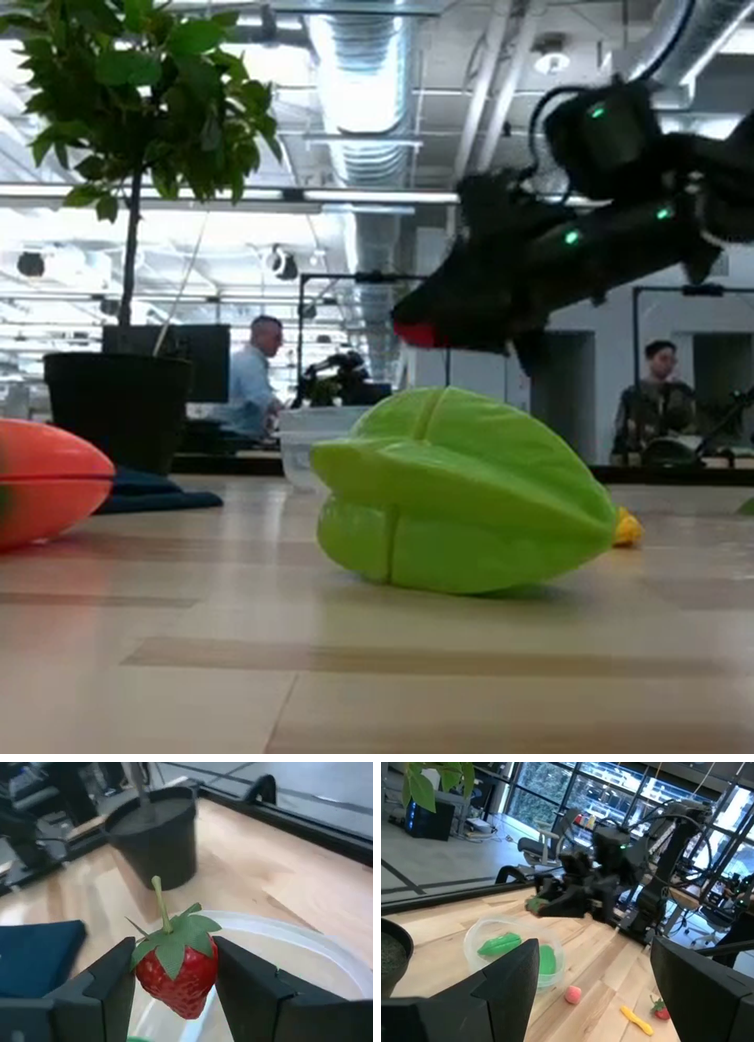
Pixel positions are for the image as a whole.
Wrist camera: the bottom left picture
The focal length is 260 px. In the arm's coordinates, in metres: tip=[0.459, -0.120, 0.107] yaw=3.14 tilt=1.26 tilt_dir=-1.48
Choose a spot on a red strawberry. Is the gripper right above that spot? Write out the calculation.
Red strawberry: pixel (176, 971)
Spot straight below the gripper: (174, 945)
Gap right in the picture ≈ 0.002 m
Gap up in the picture ≈ -0.021 m
Picture right, in the arm's axes = (cos(yaw), sin(yaw)) = (cos(3.14), sin(3.14)) = (-1.000, 0.002)
Picture up, in the arm's axes = (-sin(yaw), cos(yaw)) = (-0.002, -1.000)
Move = gap right × picture right + gap up × picture up = 0.002 × (-1.000, 0.002) + (-0.021) × (-0.002, -1.000) = (-0.002, 0.021) m
Goal = tip + move = (0.459, -0.120) + (-0.002, 0.021) = (0.457, -0.099) m
Distance to move = √((-0.002)² + 0.021²) = 0.021 m
Lined up (within 0.02 m)? 0.021 ≥ 0.02, so no
